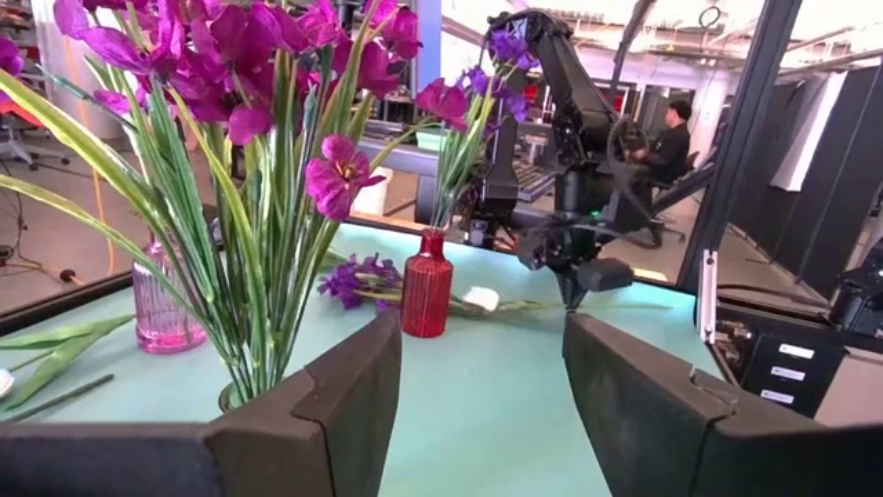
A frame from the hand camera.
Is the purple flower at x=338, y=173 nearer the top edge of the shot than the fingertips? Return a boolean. true
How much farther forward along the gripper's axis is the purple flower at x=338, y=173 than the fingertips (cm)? 9.5
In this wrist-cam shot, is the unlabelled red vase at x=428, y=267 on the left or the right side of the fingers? left
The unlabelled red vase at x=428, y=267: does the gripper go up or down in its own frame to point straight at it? down
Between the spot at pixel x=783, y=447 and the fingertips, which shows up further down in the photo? the spot at pixel x=783, y=447
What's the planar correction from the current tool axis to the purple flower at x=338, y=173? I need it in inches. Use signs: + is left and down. +2.2, -0.9
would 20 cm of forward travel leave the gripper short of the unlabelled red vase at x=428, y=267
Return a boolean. true
